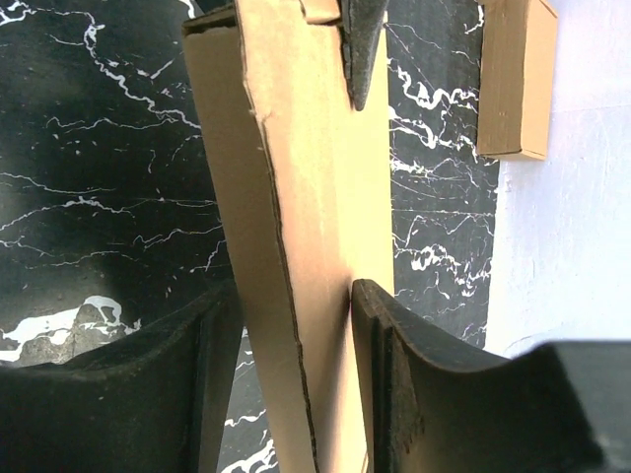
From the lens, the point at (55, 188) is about 190mm away.
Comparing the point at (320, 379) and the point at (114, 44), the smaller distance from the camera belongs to the point at (320, 379).
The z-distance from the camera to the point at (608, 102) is 464mm.
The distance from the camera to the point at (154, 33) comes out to 214mm.
